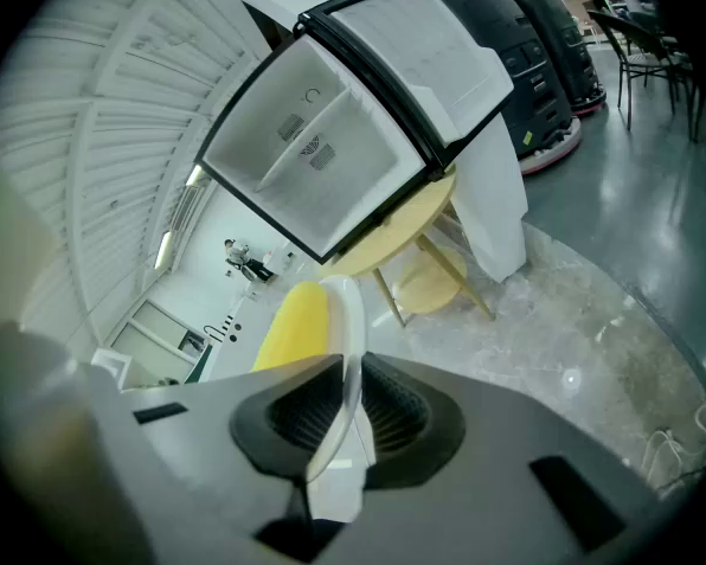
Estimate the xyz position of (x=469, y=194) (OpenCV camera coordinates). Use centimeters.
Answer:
(40.2, -29.8, 50.5)

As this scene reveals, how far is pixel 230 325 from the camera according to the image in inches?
89.26

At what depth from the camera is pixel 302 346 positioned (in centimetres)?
12.8

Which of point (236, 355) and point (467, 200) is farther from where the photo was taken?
point (236, 355)

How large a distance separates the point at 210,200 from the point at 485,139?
4.81 metres

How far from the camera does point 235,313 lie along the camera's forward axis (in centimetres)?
242.1

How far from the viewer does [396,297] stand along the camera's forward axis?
2.938 ft

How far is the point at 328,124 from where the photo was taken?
45.2 cm

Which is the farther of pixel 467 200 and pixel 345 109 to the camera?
pixel 467 200

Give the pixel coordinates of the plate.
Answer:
(347, 316)

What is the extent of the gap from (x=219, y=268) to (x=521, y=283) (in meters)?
5.65

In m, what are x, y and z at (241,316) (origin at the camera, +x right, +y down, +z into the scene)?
(-1.687, 0.535, 2.448)

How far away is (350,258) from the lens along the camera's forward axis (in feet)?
1.62

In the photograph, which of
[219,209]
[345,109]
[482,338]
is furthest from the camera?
[219,209]

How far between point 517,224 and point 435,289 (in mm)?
466

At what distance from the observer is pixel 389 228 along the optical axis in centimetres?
43.4

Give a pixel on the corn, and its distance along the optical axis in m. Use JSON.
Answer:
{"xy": [295, 326], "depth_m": 0.134}

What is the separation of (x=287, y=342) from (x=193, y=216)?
519.5 centimetres

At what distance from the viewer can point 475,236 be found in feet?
2.36
